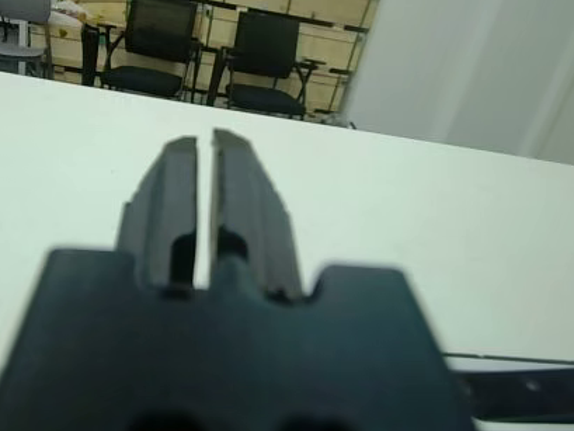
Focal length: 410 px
Between the table stand office chairs at (160,41) and pixel (23,226), the one that lies farther from the camera is the table stand office chairs at (160,41).
The real-world distance between the table stand office chairs at (160,41) and pixel (399,4) is approximately 152.7 cm.
Measured from the camera, pixel (529,201) is 58.7 cm away.
